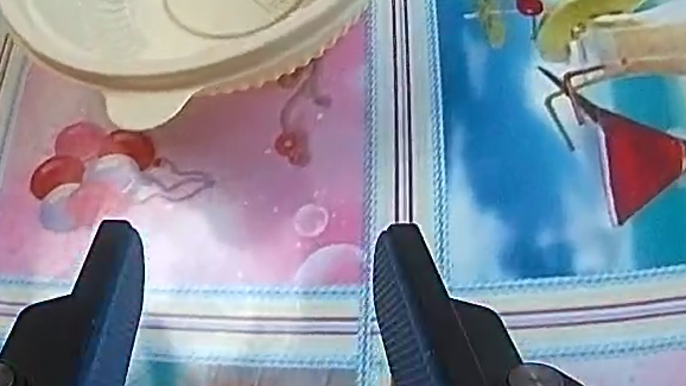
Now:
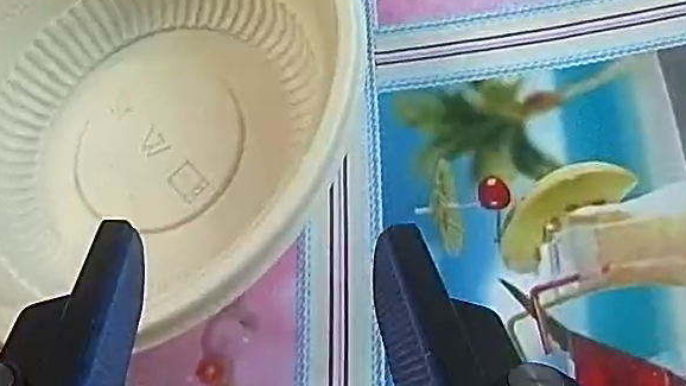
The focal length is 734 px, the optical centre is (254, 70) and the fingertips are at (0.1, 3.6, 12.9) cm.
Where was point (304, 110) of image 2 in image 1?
out of view
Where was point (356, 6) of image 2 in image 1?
out of view
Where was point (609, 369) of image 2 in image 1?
[633, 139]
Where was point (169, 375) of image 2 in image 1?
[248, 150]
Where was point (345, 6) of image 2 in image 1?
out of view
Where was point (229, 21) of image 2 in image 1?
out of view
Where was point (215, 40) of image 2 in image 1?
out of view
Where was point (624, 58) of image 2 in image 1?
out of view
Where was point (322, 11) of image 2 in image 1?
out of view
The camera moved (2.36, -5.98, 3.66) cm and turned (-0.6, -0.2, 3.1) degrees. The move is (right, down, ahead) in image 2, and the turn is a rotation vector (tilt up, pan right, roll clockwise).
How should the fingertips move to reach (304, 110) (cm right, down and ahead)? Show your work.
Match in image 1: out of view, so can't triangulate
Depth ≈ 20.6 cm
Right of the camera = (x - centre x) * depth / focal length = (304 - 254) * 20.6 / 734 = 1.4 cm
Down from the camera = (y - centre y) * depth / focal length = (110 - 70) * 20.6 / 734 = 1.1 cm
Offset = (right, down, depth) - fingertips = (1.4, 1.1, 20.6) - (0.1, 3.6, 12.9) = (1.3, -2.5, 7.7) cm
Between the fingers? no
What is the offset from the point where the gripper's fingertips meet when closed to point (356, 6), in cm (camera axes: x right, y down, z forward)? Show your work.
Match in image 1: out of view, so can't triangulate
Depth ≈ 16.6 cm
Right of the camera = (x - centre x) * depth / focal length = (356 - 254) * 16.6 / 734 = 2.3 cm
Down from the camera = (y - centre y) * depth / focal length = (6 - 70) * 16.6 / 734 = -1.4 cm
Offset = (right, down, depth) - fingertips = (2.3, -1.4, 16.6) - (0.1, 3.6, 12.9) = (2.2, -5.0, 3.7) cm
Between the fingers? no
